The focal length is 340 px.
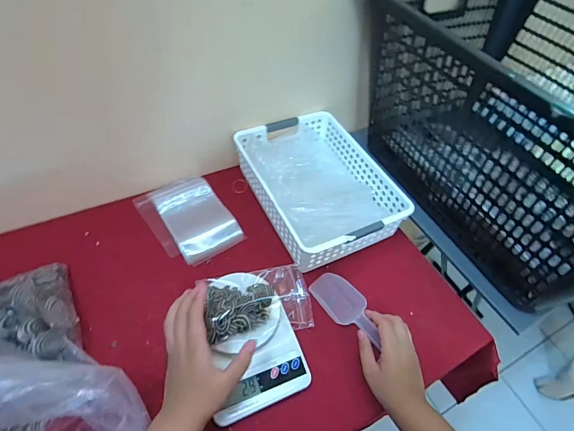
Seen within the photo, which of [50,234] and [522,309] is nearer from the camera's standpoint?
[522,309]

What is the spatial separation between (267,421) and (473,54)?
51.3 cm

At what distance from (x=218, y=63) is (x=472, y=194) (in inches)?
22.54

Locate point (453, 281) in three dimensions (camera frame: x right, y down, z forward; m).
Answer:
(0.286, 0.114, 0.582)

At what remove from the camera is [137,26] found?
701 mm

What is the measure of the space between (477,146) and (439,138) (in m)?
0.068

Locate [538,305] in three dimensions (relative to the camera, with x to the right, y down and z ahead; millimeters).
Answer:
(379, 136, 506)

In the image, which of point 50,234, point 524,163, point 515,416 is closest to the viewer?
point 524,163

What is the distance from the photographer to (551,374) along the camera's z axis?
4.076 feet

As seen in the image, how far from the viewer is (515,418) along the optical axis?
1.273m

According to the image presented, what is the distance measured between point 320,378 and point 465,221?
324 mm

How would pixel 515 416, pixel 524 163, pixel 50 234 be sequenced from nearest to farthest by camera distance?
pixel 524 163, pixel 50 234, pixel 515 416

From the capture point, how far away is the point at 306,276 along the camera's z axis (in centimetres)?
56.6

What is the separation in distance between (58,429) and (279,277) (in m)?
0.305

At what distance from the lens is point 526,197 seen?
40.7 centimetres

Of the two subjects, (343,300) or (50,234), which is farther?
(50,234)

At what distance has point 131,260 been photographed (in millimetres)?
562

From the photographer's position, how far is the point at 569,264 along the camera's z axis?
399 mm

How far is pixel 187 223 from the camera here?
607 millimetres

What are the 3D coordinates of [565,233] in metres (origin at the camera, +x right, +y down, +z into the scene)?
(0.320, 0.020, 0.383)

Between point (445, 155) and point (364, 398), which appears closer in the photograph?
point (364, 398)

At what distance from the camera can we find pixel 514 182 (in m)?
0.412

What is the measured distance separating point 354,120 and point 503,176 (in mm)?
397
